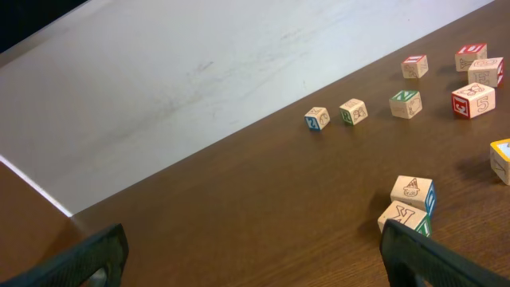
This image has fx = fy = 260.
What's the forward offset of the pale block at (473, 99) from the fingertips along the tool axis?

about 0.237 m

